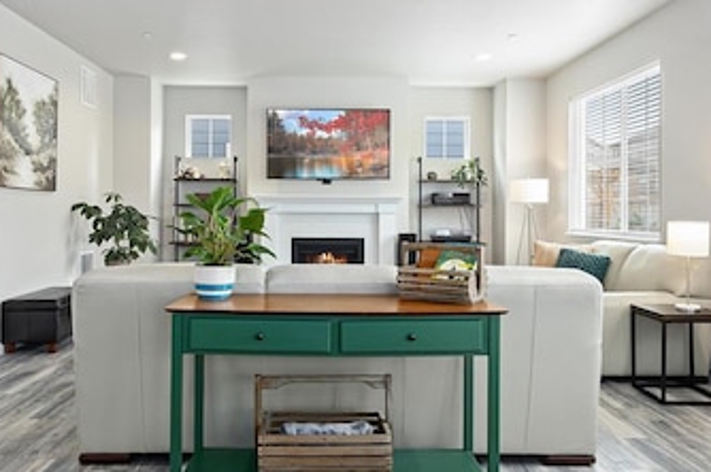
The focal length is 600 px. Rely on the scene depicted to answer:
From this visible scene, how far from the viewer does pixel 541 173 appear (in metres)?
7.16

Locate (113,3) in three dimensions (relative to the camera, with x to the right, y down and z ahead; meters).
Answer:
(-1.87, -1.80, 4.45)

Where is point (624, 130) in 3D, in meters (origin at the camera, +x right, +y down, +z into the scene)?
(2.43, -0.97, 5.53)

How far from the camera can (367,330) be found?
2.09m

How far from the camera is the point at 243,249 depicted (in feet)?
8.01

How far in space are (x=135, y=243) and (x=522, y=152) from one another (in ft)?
14.8

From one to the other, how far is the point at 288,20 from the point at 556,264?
312 centimetres

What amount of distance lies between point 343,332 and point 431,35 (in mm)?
3970

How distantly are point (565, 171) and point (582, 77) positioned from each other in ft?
3.38

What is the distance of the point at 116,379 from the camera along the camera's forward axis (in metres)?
2.57

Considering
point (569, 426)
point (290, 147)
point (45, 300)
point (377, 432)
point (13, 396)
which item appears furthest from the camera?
point (290, 147)

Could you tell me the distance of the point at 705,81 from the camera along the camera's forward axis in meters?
4.24

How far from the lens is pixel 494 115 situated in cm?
752

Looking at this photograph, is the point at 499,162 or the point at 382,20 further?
the point at 499,162

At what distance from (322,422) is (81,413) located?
110 cm

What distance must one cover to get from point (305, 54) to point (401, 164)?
6.19 ft

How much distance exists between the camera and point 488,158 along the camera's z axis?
7632 millimetres

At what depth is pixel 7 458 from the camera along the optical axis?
2.64 metres

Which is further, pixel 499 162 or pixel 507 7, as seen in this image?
pixel 499 162

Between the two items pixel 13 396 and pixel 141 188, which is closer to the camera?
pixel 13 396

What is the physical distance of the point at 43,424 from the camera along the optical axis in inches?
121

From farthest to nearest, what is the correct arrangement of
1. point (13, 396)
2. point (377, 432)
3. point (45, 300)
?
point (45, 300) → point (13, 396) → point (377, 432)

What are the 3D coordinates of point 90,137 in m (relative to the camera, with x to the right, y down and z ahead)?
(-2.87, -1.08, 6.27)
